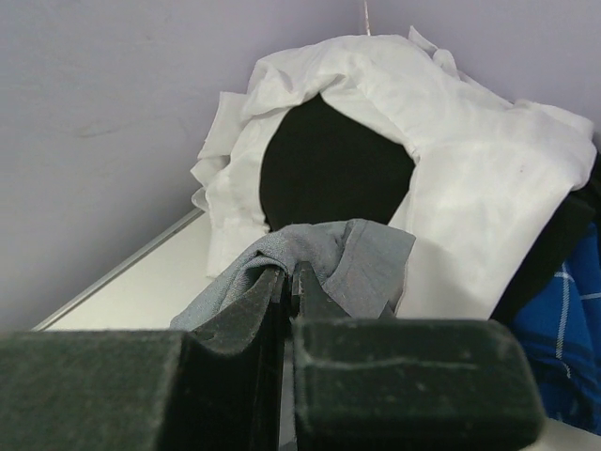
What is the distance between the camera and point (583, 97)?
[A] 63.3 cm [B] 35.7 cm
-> [B] 35.7 cm
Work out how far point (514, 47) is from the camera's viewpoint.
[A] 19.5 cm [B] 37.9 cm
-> [B] 37.9 cm
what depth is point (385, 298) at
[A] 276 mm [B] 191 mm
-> [B] 191 mm
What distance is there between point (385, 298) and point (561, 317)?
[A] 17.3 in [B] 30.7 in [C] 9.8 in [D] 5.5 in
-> [D] 5.5 in
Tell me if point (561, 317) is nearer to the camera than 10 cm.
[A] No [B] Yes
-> [A] No
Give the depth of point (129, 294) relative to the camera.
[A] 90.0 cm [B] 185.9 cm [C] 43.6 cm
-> [C] 43.6 cm
